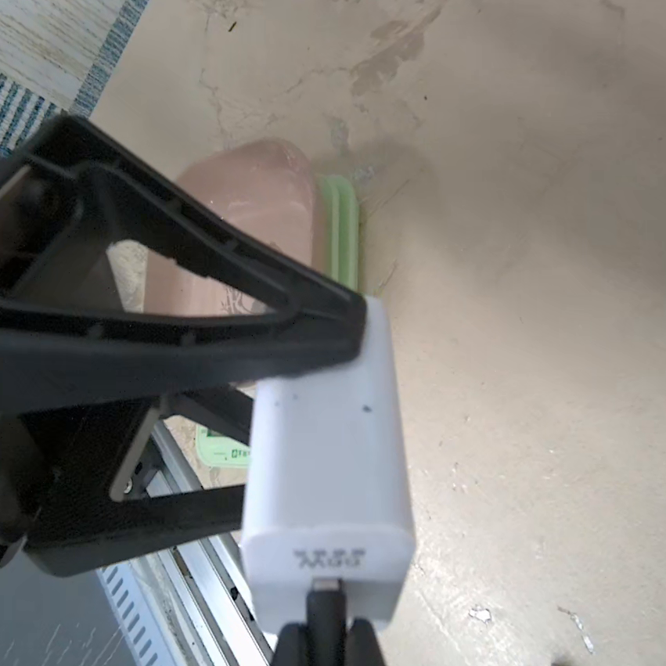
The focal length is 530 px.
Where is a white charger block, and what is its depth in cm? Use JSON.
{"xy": [328, 518], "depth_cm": 8.2}
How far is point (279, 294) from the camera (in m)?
0.10
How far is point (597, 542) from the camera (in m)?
0.26
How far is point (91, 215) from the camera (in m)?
0.11
